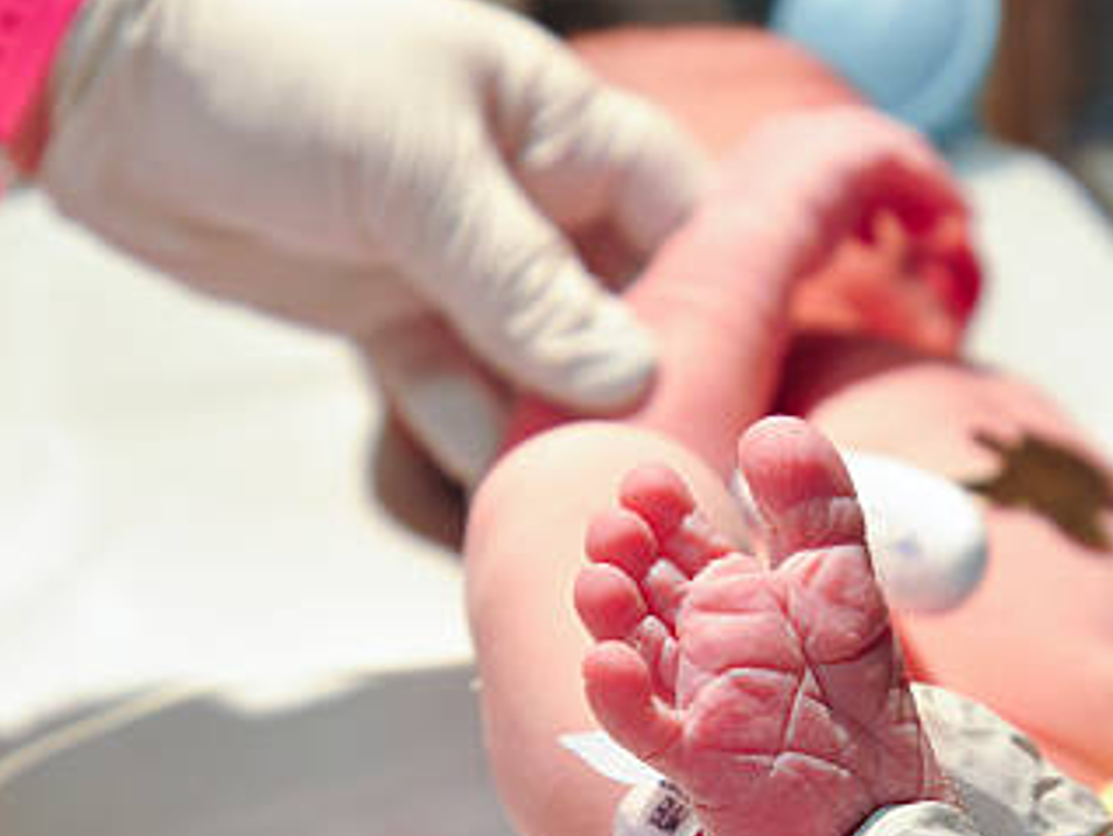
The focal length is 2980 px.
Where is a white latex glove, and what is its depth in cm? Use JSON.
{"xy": [362, 166], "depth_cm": 59.1}
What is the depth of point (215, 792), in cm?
63.2
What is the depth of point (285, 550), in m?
0.702
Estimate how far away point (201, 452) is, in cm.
74.1
